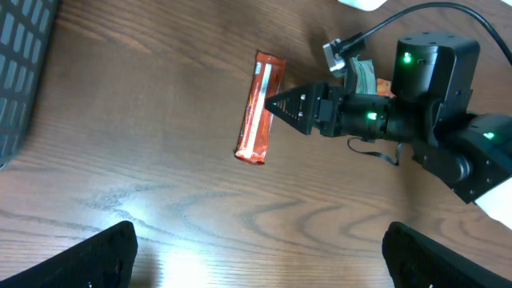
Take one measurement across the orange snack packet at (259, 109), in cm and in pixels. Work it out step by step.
True size ≈ 17.9 cm
Edge pixels: (248, 162), (272, 56)
Apparent size = √((272 - 248)² + (162 - 56)²) = 109 px
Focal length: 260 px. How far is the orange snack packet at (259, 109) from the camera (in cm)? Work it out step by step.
Distance = focal length · true size / apparent size = 260 · 17.9 / 109 = 42.7 cm
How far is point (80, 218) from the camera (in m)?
0.35
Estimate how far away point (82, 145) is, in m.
0.35
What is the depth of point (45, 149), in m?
0.33
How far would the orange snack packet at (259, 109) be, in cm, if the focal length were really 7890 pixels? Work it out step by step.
Distance = focal length · true size / apparent size = 7890 · 17.9 / 109 = 1295.7 cm
